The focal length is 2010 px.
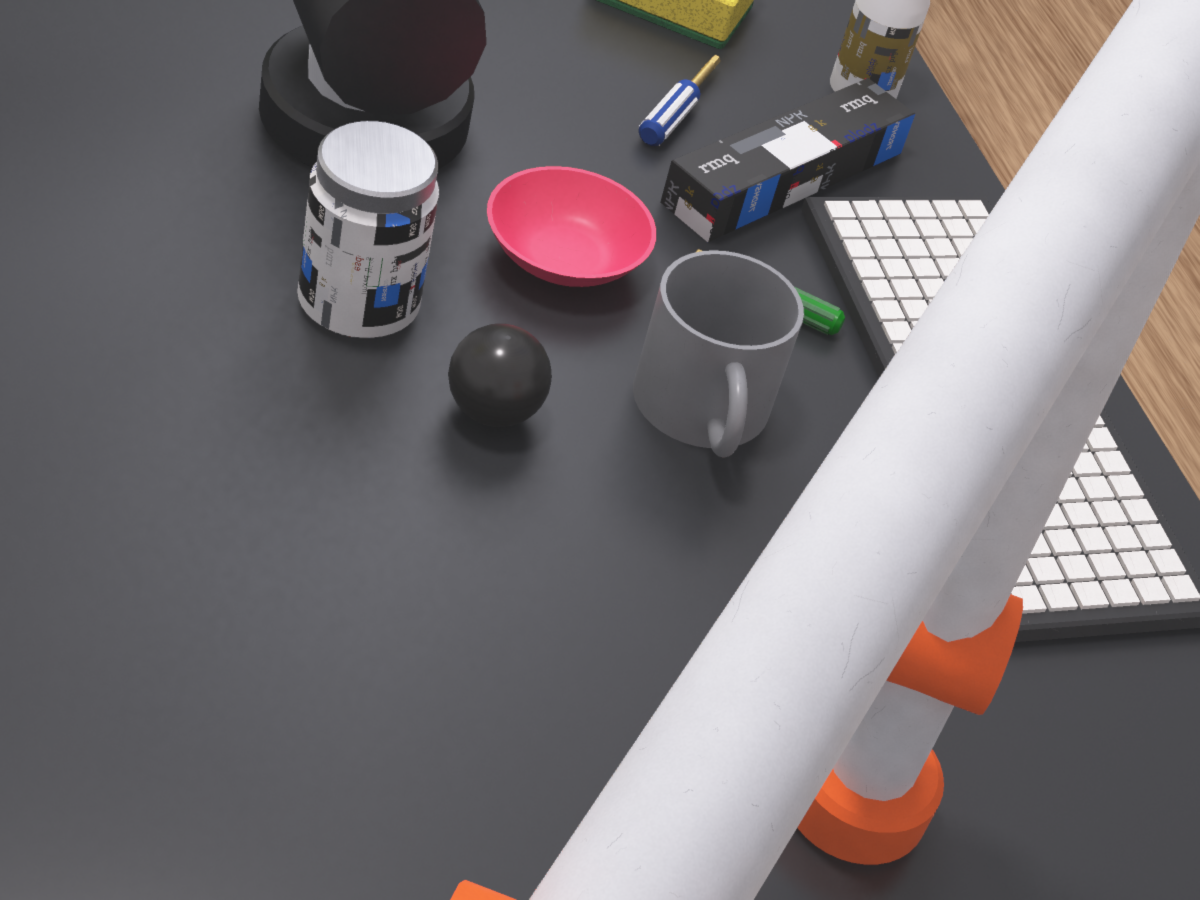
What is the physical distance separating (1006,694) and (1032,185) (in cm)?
54.3

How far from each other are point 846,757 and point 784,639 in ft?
1.585

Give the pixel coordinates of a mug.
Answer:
[709,372]

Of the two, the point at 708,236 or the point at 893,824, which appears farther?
the point at 708,236

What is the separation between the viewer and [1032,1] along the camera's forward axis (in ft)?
10.244

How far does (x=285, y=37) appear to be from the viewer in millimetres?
1270

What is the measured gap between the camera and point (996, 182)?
136.8 cm

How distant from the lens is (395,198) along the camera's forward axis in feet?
3.508

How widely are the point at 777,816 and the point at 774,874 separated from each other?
505 millimetres

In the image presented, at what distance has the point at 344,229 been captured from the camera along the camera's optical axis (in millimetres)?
1081

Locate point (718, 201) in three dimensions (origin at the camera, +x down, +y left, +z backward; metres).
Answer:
(-0.153, -0.073, -1.239)

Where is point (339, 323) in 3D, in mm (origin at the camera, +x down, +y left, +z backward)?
(-71, 146, -1128)

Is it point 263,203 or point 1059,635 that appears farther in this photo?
point 263,203

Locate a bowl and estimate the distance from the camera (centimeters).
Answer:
(570, 225), 124.2 centimeters

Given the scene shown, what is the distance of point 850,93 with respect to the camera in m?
1.346

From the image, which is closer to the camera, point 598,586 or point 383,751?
point 383,751

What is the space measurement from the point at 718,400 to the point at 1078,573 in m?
0.218

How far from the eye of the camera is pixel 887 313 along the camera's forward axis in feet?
4.002

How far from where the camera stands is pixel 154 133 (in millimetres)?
1234
